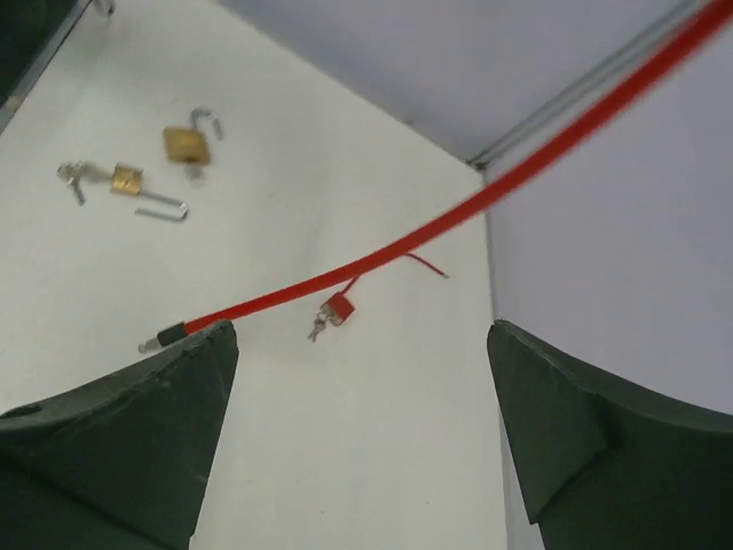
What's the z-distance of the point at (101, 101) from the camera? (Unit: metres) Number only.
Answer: 0.485
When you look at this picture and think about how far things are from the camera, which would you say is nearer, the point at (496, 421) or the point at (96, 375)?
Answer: point at (96, 375)
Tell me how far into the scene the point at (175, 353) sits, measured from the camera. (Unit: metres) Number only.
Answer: 0.110
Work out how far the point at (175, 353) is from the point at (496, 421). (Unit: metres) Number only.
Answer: 0.668
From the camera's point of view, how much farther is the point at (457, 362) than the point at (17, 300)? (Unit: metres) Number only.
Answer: 0.311
